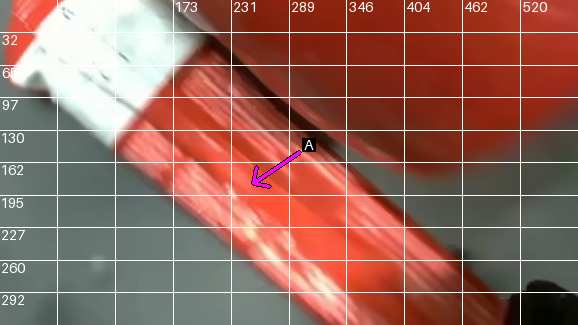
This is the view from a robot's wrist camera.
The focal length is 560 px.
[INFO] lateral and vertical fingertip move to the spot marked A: right: 1 mm and up: 16 mm
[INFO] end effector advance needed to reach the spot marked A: 16 mm
